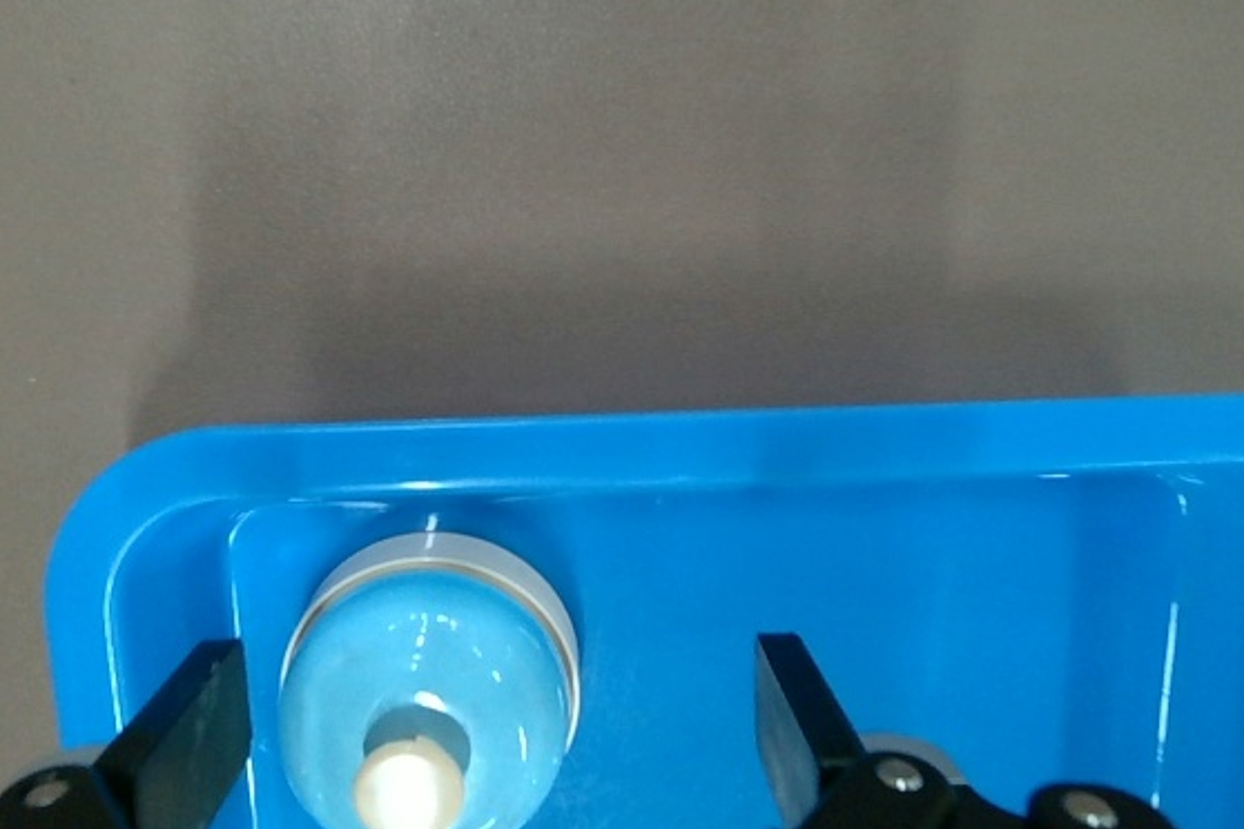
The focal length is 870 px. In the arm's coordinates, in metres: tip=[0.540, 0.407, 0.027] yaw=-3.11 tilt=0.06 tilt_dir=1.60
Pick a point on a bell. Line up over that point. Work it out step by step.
Bell: at (426, 694)
Spot straight below the gripper: (501, 651)
Offset right in the picture ≈ -0.013 m
Offset up in the picture ≈ -0.004 m
Picture right, in the arm's axes = (cos(yaw), sin(yaw)) = (cos(-3.11), sin(-3.11)) = (-1.000, -0.032)
Picture up, in the arm's axes = (-sin(yaw), cos(yaw)) = (0.032, -1.000)
Move = offset right × picture right + offset up × picture up = -0.013 × (-1.000, -0.032) + (-0.004) × (0.032, -1.000) = (0.013, 0.004) m
Target = tip + move = (0.540, 0.407) + (0.013, 0.004) = (0.553, 0.411) m
Length of the move = √(0.013² + 0.004²) = 0.014 m
Lined up before the move (within 0.02 m)? 0.014 < 0.02, so yes
